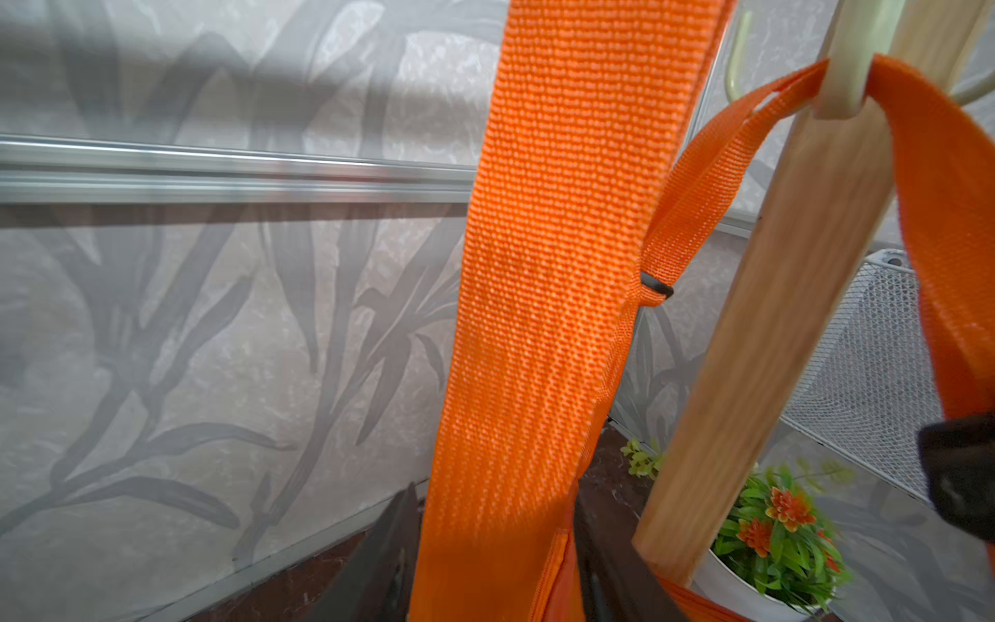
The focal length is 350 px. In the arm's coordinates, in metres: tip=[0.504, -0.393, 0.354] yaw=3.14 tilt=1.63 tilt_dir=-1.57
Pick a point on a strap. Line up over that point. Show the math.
Strap: at (538, 269)
Going straight down, the gripper lands at: (495, 506)
Error right in the picture ≈ 0.002 m
Error up in the picture ≈ 0.007 m
Picture right, in the arm's axes = (cos(yaw), sin(yaw)) = (cos(3.14), sin(3.14)) = (-1.000, 0.002)
Picture up, in the arm's axes = (-sin(yaw), cos(yaw)) = (-0.002, -1.000)
Move = error right × picture right + error up × picture up = 0.002 × (-1.000, 0.002) + 0.007 × (-0.002, -1.000) = (-0.002, -0.007) m
Target = tip + move = (0.504, -0.393) + (-0.002, -0.007) = (0.502, -0.400) m
Distance to move = √((-0.002)² + (-0.007)²) = 0.007 m
Lined up before the move (within 0.02 m)? 0.007 < 0.02, so yes
